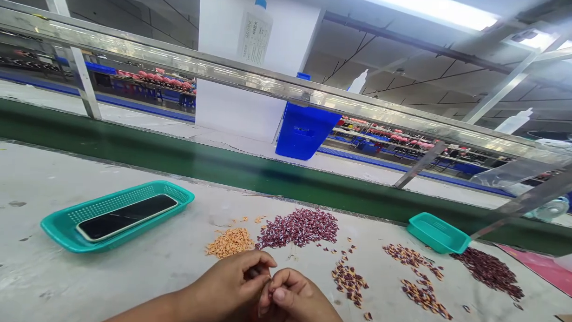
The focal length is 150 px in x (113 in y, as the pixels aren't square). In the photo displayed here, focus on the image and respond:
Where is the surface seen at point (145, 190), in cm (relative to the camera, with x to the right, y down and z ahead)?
(-40.0, 11.1, 41.2)

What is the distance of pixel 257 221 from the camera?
438 mm

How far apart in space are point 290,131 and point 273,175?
398mm

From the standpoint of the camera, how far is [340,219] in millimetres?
547

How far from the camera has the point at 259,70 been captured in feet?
1.179

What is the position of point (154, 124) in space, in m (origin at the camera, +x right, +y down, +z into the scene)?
(-0.893, -0.324, 0.980)

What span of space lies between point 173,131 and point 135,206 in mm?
600

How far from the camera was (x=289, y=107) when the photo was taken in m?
0.866

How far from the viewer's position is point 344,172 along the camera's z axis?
103.8cm

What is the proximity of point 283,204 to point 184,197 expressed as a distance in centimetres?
31.5

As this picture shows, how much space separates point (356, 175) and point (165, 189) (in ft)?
3.491

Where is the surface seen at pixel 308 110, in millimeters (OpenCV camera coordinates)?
(134, -396, 882)

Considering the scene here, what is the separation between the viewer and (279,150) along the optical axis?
1.046 metres

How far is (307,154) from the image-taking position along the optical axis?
1.086 metres

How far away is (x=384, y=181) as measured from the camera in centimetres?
109.5

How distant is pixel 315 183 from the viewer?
84.1 centimetres

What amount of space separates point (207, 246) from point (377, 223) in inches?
23.65
